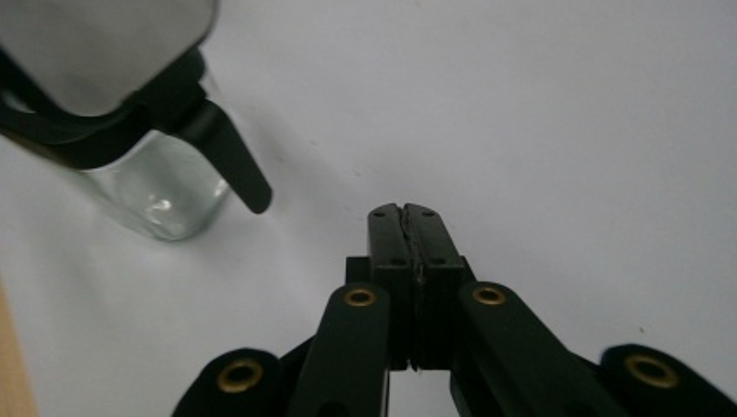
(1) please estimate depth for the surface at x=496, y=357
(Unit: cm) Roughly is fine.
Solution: 6
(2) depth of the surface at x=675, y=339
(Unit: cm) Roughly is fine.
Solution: 17
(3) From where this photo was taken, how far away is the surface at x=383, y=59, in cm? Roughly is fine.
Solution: 27
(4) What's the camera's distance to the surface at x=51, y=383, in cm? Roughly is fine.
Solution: 17
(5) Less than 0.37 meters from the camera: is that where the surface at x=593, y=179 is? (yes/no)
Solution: yes
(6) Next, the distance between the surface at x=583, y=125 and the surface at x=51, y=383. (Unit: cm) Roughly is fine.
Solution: 31
